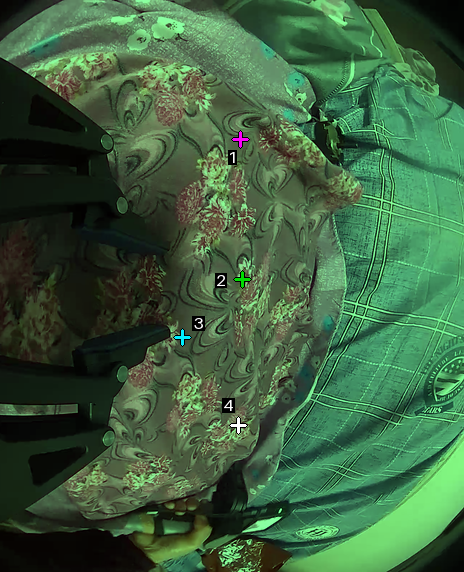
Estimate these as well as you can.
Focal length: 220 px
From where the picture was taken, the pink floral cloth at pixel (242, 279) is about 14.4 cm away.
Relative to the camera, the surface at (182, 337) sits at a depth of 12.6 cm.
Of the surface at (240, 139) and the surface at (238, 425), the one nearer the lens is the surface at (240, 139).
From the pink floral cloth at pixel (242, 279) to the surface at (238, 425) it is 15.9 cm.
